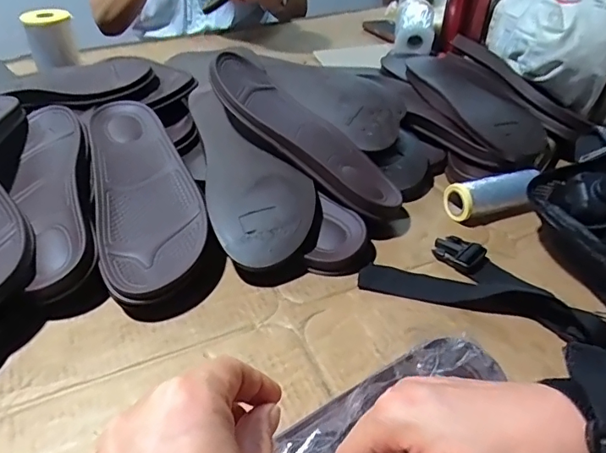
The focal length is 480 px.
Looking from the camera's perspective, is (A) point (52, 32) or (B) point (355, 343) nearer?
(B) point (355, 343)

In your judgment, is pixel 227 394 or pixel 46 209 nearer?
pixel 227 394

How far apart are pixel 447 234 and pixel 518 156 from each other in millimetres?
136

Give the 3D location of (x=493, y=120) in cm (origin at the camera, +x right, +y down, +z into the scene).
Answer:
(22.9, -12.7, 57.8)

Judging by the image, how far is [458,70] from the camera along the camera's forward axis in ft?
2.36

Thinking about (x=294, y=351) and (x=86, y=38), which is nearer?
(x=294, y=351)

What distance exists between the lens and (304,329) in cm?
40.2

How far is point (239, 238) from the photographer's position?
43.4 cm

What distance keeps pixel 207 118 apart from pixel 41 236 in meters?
0.21

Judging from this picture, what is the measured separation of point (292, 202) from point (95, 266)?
183mm

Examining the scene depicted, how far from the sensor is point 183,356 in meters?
0.38

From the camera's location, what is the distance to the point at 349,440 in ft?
0.83

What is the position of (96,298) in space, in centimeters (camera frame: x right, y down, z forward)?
(-17.9, 6.3, 41.9)

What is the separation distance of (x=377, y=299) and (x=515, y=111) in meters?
0.34

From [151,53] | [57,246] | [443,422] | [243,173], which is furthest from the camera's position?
[151,53]

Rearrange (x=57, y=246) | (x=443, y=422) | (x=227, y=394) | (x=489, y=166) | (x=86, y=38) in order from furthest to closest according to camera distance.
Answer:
(x=86, y=38) → (x=489, y=166) → (x=57, y=246) → (x=443, y=422) → (x=227, y=394)

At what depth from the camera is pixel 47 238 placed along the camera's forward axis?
42.7cm

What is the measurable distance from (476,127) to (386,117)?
0.11 meters

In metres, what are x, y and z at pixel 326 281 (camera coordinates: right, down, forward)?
(0.021, 0.051, 0.442)

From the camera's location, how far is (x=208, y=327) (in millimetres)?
401

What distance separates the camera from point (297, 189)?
0.47m

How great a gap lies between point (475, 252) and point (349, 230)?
120 mm

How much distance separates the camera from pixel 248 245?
1.414 ft
